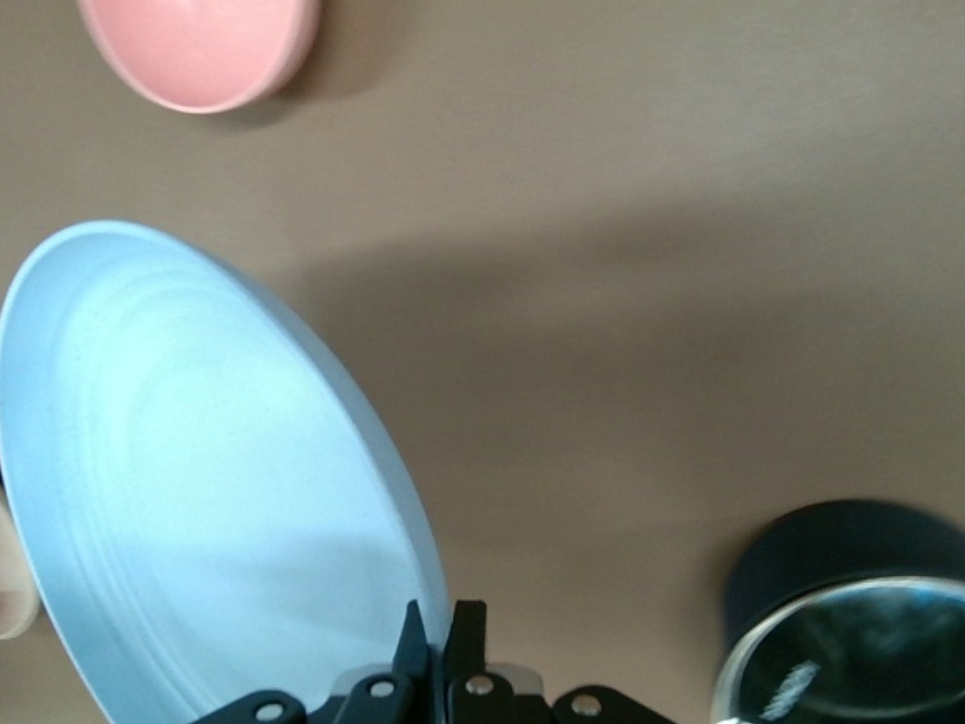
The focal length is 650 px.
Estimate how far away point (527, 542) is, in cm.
43.8
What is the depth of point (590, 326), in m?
0.380
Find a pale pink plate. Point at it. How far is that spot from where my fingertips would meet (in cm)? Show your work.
Where the fingertips would meet: pixel (446, 635), depth ≈ 16.4 cm
Pale pink plate: pixel (198, 57), depth ≈ 37.9 cm
Forward = object depth − fingertip depth = 37.9 − 16.4 = 21.5 cm
Right of the fingertips ≈ -16.2 cm
Down from the fingertips ≈ -26.5 cm
Total distance = √(forward² + right² + down²) = √(21.5² + (-16.2)² + (-26.5)²) = 37.8 cm
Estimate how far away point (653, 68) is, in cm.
32.7
